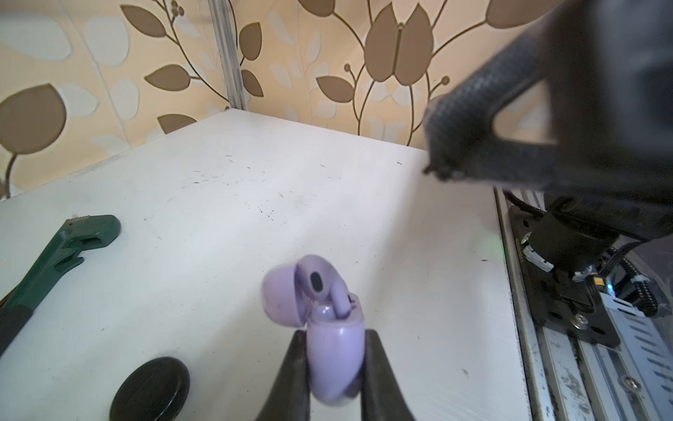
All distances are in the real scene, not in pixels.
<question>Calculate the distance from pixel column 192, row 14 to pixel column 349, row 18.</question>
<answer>Close to 38.3 centimetres.</answer>
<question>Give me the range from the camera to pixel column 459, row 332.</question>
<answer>Looks like 23.5 centimetres.</answer>
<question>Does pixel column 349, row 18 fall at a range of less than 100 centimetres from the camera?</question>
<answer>yes</answer>
